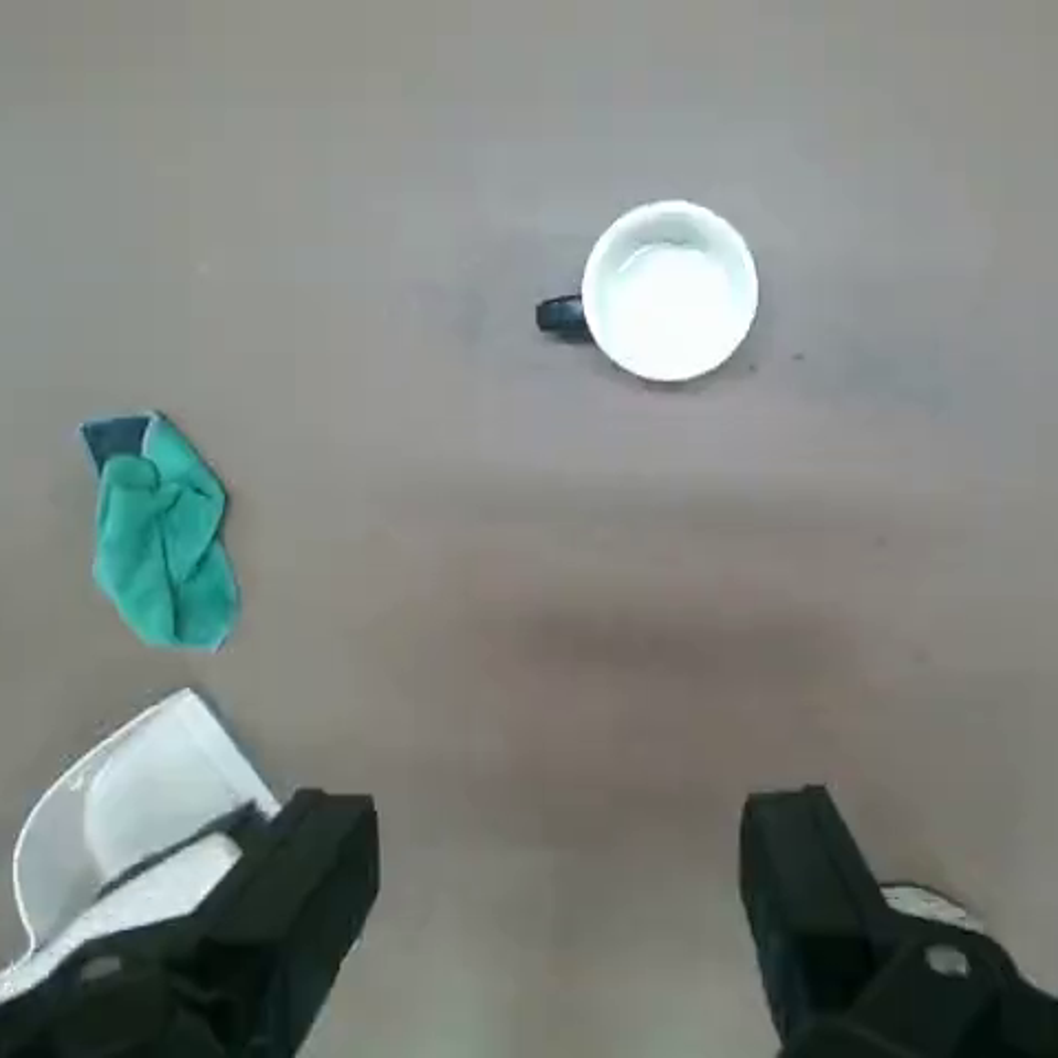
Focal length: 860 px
The distance between the lens and the cloth is 0.562 m.
The longest visible dimension of the cloth is 0.157 m.
